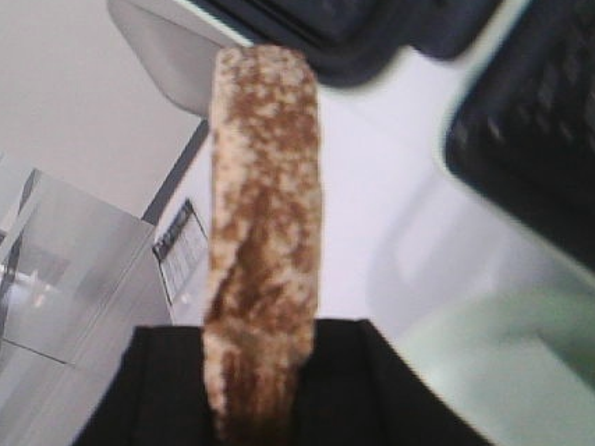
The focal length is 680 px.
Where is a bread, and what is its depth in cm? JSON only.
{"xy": [265, 126], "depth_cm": 9.4}
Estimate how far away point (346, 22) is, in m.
0.285
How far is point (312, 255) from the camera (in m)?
0.090
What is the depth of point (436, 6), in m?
0.283
